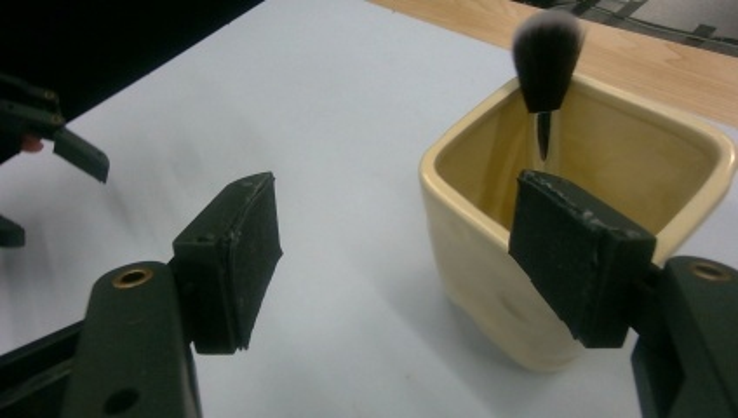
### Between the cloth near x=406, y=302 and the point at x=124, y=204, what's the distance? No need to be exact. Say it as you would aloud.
Not visible

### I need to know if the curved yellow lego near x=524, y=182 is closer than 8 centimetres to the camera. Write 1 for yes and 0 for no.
Not in the image

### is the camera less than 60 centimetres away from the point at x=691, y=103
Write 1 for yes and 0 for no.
1

